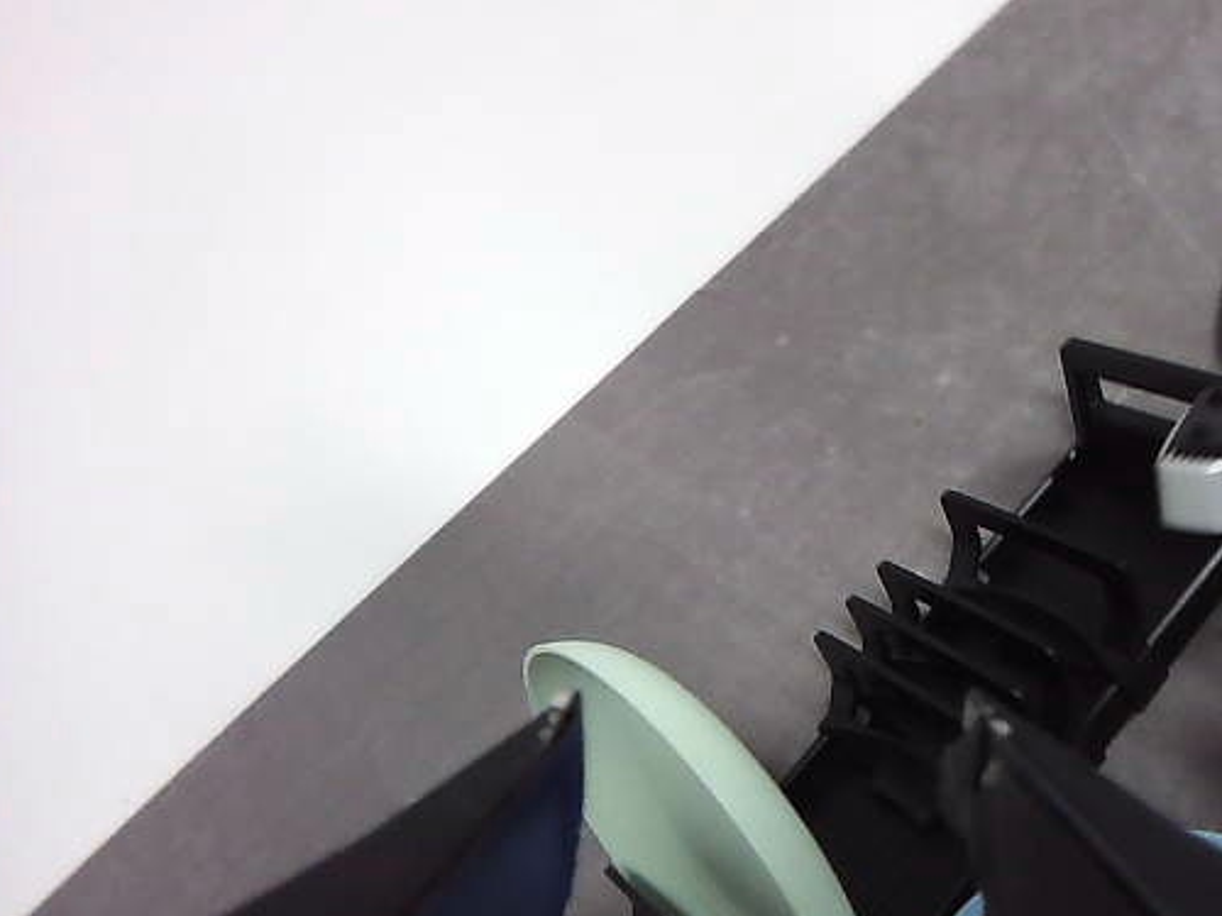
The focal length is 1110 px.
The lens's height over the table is 46.1 cm.
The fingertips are 36.0 cm off the table.
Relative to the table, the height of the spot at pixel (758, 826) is 16.9 cm.
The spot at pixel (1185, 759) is 0.0 cm above the table.
